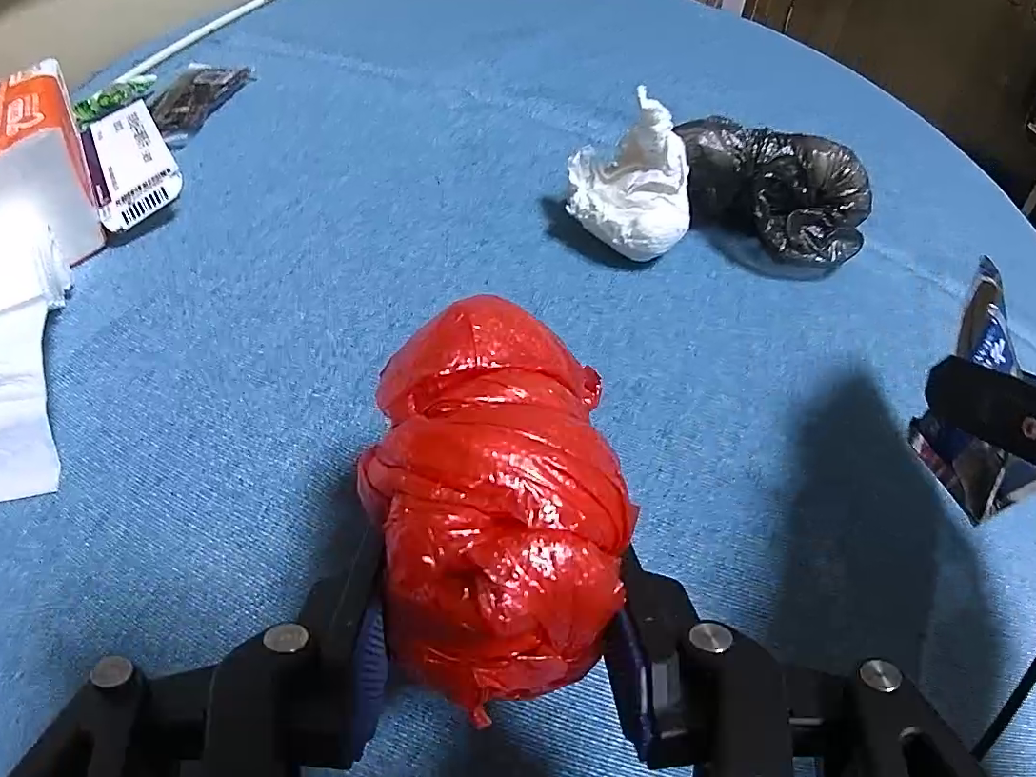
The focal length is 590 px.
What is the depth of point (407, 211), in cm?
25.2
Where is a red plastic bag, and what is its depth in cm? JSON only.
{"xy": [492, 484], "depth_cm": 8.8}
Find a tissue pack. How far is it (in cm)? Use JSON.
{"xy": [32, 166], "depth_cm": 17.4}
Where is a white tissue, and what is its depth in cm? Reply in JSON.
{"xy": [630, 200], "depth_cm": 22.8}
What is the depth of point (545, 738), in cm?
13.1
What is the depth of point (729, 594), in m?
0.157
